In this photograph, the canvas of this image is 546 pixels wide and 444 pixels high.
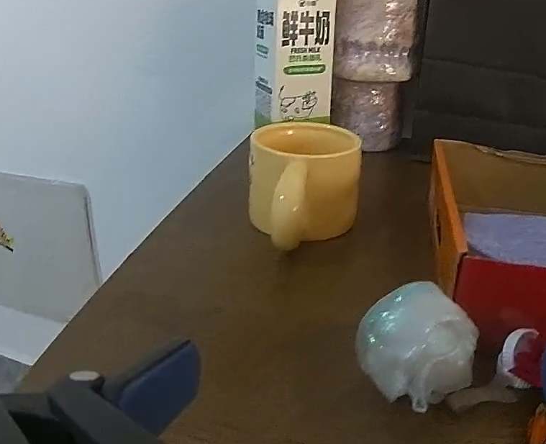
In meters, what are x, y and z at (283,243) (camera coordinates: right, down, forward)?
(0.007, 0.016, 0.407)

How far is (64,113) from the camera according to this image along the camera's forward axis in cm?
91.0

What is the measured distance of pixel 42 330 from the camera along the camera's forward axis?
46.10 inches

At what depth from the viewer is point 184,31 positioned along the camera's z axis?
0.788 metres

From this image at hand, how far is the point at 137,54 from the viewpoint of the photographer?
32.52 inches

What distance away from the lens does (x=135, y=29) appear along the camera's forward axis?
80.8 centimetres

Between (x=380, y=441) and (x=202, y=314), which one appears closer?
(x=380, y=441)

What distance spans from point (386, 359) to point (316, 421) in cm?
5.2

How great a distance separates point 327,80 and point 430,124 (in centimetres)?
14.0

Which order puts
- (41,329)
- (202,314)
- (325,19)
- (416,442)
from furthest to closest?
(41,329), (325,19), (202,314), (416,442)

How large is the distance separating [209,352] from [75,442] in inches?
9.71

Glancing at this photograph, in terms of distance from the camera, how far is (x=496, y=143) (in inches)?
24.27

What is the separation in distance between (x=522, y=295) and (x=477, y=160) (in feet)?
0.746

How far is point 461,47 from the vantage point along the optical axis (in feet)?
1.922

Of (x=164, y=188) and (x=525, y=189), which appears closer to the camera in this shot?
(x=525, y=189)

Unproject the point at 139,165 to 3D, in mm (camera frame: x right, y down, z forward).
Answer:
(-233, -95, 908)

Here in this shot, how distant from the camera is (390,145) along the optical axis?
0.674m

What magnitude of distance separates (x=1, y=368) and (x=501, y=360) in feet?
4.442

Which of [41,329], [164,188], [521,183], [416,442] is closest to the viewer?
[416,442]

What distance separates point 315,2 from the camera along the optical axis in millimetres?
563

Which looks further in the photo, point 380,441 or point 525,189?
point 525,189

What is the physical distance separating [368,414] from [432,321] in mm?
66

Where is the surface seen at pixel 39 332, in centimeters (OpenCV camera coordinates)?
(-56.5, 25.7, 117.8)
